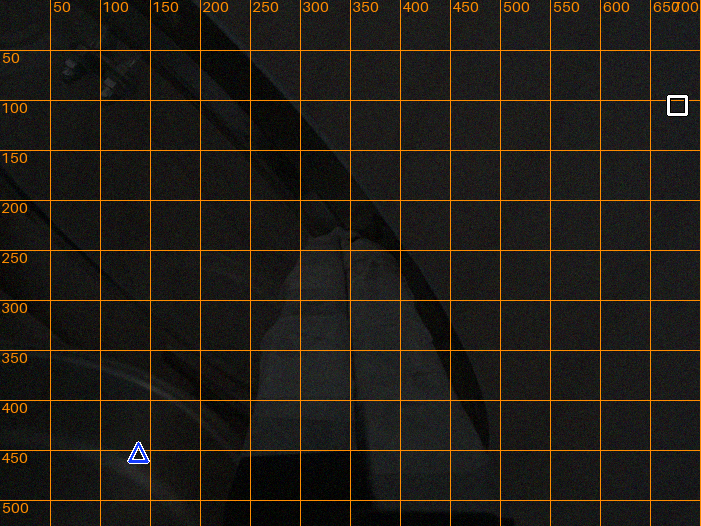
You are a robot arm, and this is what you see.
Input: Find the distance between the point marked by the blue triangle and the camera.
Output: I'd estimate 0.373 m.
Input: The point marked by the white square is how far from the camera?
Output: Maybe 0.268 m.
